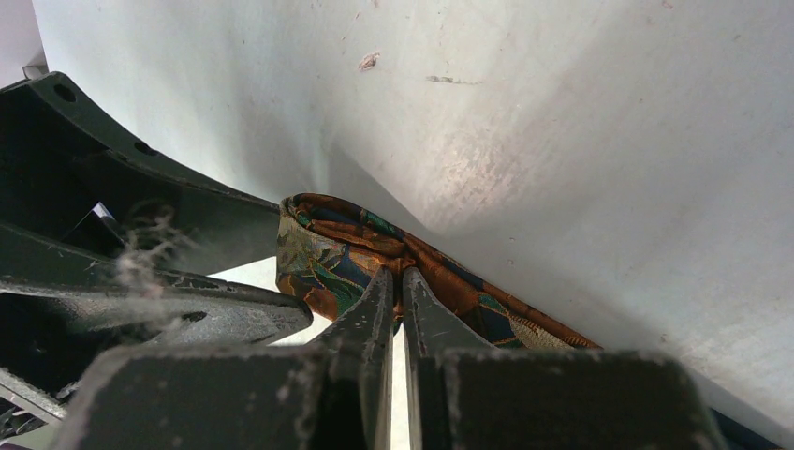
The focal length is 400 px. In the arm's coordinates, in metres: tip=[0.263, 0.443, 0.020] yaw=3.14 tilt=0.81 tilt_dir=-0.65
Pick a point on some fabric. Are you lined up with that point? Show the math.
Fabric: pixel (328, 258)
Spot straight below the gripper: (417, 262)
Offset right in the image ≈ -0.024 m
Offset up in the image ≈ 0.004 m
Image right, in the arm's axes = (cos(yaw), sin(yaw)) = (cos(3.14), sin(3.14)) = (-1.000, 0.002)
Image up, in the arm's axes = (-sin(yaw), cos(yaw)) = (-0.002, -1.000)
Move = offset right · image right + offset up · image up = -0.024 · (-1.000, 0.002) + 0.004 · (-0.002, -1.000) = (0.024, -0.004) m
Target = tip + move = (0.263, 0.443) + (0.024, -0.004) = (0.287, 0.439) m
Distance to move = √(0.024² + (-0.004)²) = 0.024 m
Lined up (within 0.02 m)? 0.024 ≥ 0.02, so no
